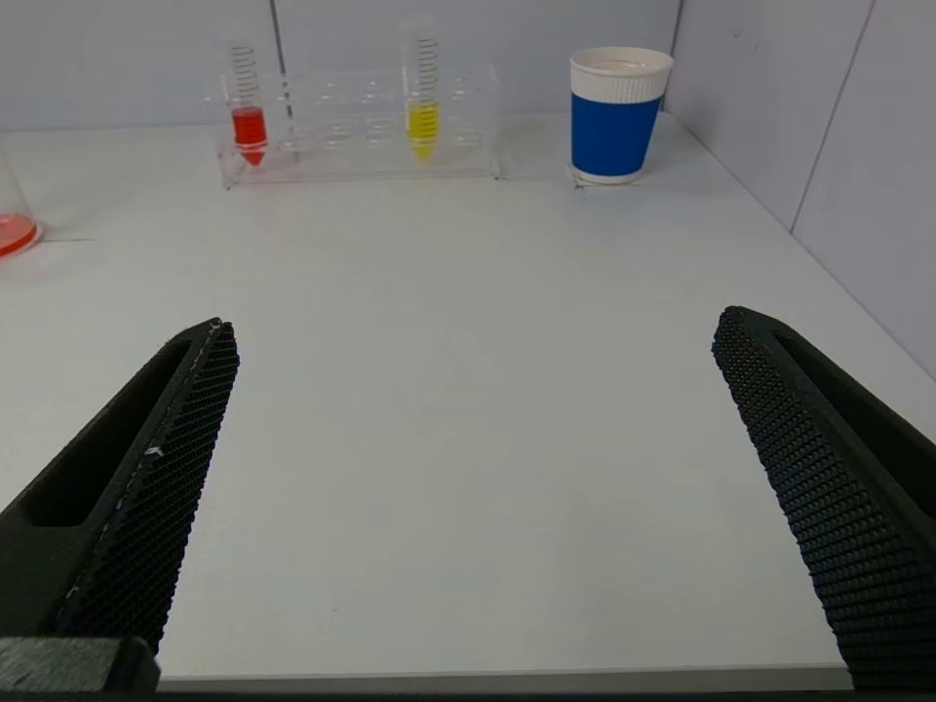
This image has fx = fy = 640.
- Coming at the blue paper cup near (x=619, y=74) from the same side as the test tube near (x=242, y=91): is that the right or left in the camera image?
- Left
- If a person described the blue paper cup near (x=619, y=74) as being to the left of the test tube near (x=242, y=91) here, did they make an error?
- Yes
